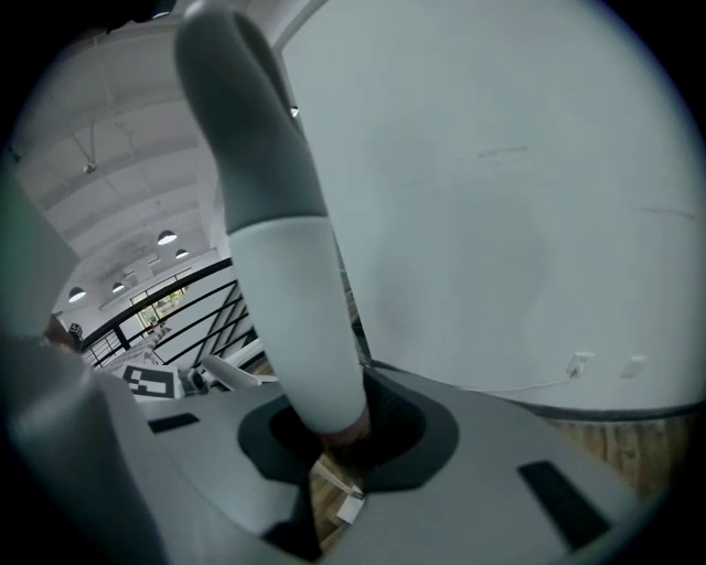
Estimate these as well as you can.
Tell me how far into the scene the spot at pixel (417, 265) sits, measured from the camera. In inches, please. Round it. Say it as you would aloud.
Twenty-three inches.
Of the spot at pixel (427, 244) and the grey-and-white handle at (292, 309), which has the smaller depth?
The grey-and-white handle at (292, 309).
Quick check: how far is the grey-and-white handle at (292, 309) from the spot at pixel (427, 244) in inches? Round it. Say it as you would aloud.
Twenty-two inches.
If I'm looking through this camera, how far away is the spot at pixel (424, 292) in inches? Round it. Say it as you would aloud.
Twenty-five inches.
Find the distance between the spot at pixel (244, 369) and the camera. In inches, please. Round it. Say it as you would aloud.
Fifty-four inches.
